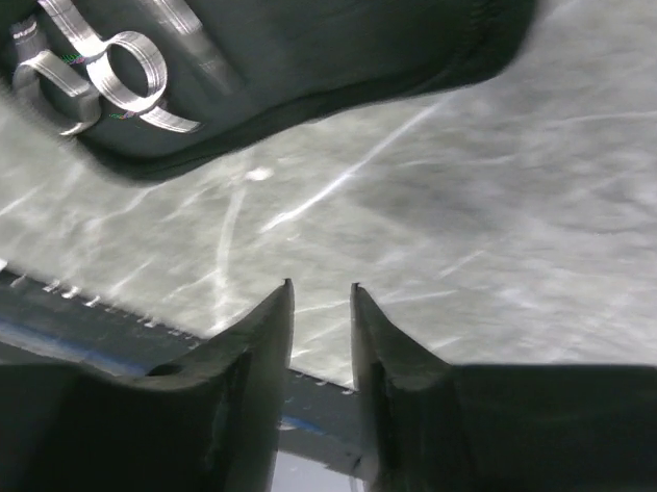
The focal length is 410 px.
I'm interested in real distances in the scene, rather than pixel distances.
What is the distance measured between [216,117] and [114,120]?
0.043 m

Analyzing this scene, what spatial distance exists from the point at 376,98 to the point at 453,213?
66mm

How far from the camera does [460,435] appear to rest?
0.030 m

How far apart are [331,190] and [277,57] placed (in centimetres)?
6.1

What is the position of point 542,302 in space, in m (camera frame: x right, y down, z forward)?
(0.117, 0.031, 0.219)

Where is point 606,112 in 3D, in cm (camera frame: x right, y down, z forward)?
(10.6, -5.1, 15.3)

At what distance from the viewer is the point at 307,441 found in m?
0.342

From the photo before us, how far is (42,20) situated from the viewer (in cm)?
14.9

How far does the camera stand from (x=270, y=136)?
174 mm

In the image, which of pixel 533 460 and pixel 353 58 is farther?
pixel 353 58

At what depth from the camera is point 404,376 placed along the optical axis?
0.232ft

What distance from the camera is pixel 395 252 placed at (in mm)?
208

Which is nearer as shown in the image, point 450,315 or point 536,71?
point 536,71

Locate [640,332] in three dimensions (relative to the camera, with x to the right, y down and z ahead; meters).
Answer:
(0.177, 0.049, 0.227)

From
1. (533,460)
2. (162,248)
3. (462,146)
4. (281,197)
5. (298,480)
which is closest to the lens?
(533,460)

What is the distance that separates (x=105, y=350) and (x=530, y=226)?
0.284 m

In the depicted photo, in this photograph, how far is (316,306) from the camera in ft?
0.788

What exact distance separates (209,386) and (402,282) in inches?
6.66

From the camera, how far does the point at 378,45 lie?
14.6 centimetres

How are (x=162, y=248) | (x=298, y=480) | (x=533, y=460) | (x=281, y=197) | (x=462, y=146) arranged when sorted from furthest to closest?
(x=298, y=480), (x=162, y=248), (x=281, y=197), (x=462, y=146), (x=533, y=460)

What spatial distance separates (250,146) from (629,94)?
14.9 centimetres

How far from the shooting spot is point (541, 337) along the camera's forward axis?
0.780ft
